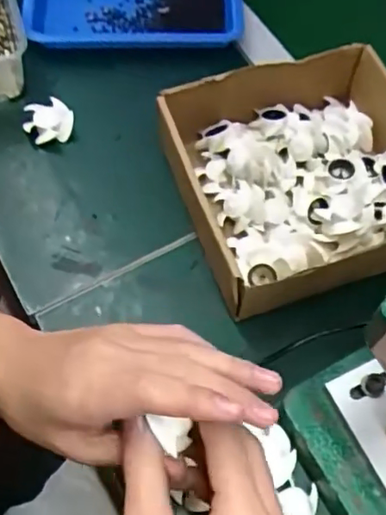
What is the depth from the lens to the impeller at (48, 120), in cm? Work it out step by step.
Edge pixels: (22, 124), (73, 124)
Real span parallel to the image plane ≈ 4.8 cm
Apparent span = 73 − 22 = 51 px
Focal length ≈ 590 px
Depth = focal length × real span / apparent span = 590 × 4.8 / 51 = 55.5 cm
